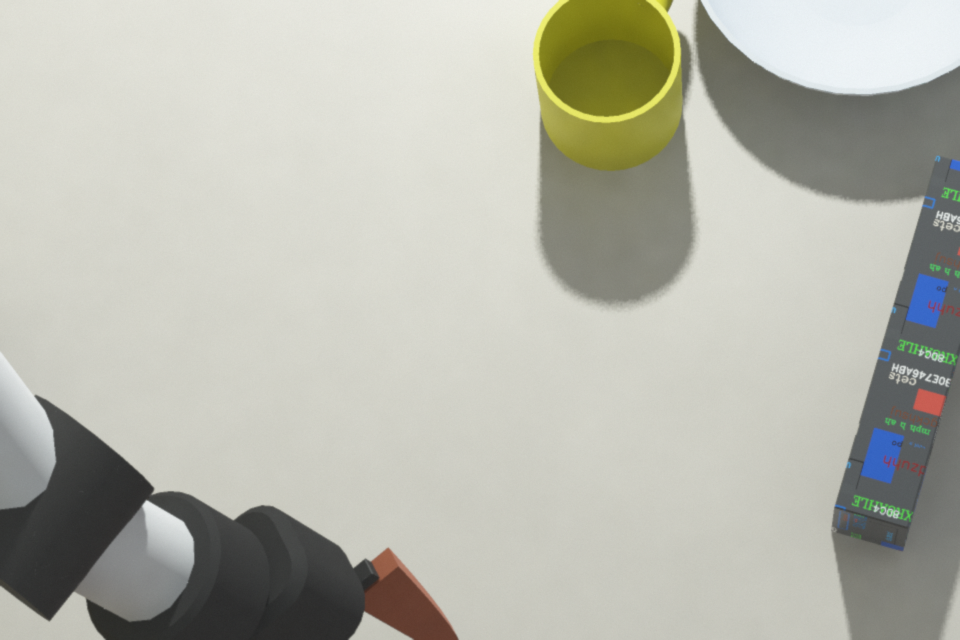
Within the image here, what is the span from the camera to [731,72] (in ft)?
6.138

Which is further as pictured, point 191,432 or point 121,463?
point 191,432

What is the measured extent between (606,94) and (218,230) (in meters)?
0.215

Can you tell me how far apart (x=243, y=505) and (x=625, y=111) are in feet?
0.941

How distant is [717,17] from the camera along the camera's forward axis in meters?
1.828

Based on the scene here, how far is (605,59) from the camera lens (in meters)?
1.873

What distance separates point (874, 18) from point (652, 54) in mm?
118

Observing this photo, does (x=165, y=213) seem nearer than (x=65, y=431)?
No

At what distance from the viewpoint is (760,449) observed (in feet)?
5.954

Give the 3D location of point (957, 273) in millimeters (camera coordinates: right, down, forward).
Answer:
(238, -23, 1777)

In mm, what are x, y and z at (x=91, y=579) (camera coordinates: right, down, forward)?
(-155, 103, 1419)

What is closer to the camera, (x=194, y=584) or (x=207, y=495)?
(x=194, y=584)

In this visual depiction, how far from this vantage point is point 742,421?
181.9 cm

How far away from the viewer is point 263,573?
4.840ft

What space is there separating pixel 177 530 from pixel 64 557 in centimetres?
7.3

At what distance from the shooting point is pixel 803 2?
1875 millimetres

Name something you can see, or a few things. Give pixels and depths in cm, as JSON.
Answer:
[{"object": "box", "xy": [908, 377], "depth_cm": 176.4}]

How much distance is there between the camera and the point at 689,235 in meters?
1.848
